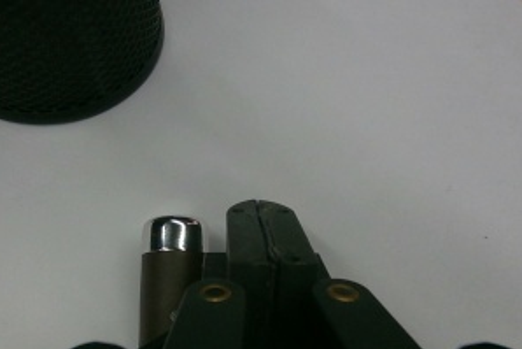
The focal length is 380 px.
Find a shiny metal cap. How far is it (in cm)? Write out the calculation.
Pixel: (172, 232)
Opposite edges: (144, 234), (204, 234)
Apparent span = 204 − 144 = 60 px
Actual span ≈ 1.6 cm
Distance = focal length × actual span ÷ apparent span = 380 × 1.6 ÷ 60 = 10.1 cm
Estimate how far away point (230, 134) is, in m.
0.14
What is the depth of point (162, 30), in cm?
14.4
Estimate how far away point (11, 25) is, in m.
0.09
